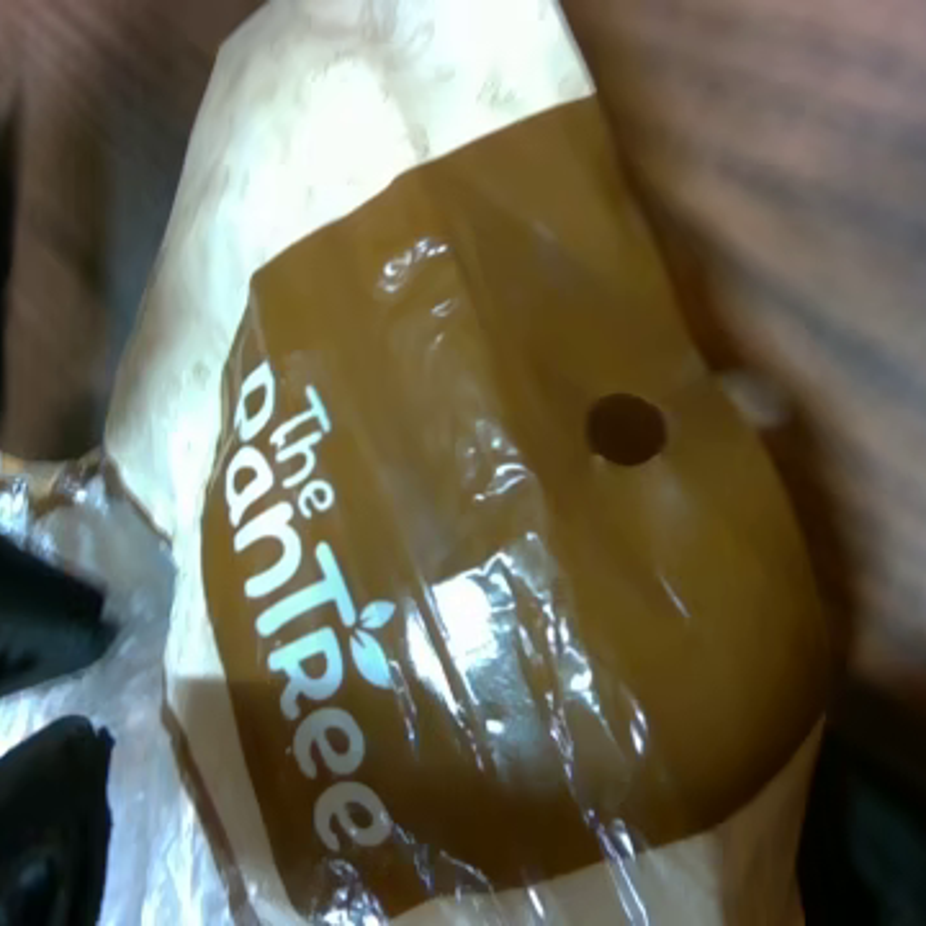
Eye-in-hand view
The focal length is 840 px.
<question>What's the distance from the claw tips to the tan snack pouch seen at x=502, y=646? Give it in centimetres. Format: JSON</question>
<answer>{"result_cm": 2.3}</answer>
